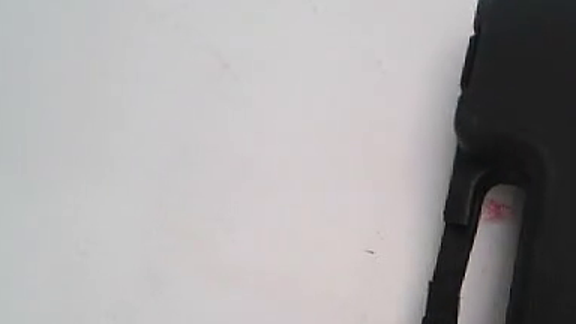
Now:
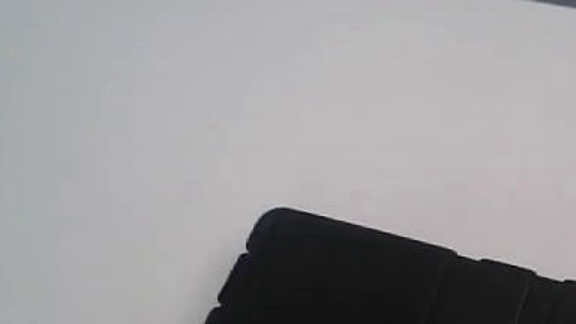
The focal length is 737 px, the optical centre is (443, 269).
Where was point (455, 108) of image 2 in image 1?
out of view
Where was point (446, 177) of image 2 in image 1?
out of view
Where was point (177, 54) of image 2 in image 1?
out of view
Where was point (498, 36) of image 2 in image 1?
out of view
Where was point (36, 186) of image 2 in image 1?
out of view
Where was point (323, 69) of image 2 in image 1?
out of view
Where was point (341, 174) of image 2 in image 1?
out of view
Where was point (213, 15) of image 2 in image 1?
out of view
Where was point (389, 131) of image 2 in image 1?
out of view
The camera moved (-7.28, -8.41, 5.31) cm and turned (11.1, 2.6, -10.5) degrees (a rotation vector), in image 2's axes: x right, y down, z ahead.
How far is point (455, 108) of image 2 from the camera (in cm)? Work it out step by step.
Same point in image 1: out of view, so can't triangulate
Depth ≈ 41.8 cm
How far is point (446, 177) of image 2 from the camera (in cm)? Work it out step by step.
Same point in image 1: out of view, so can't triangulate
Depth ≈ 40.1 cm
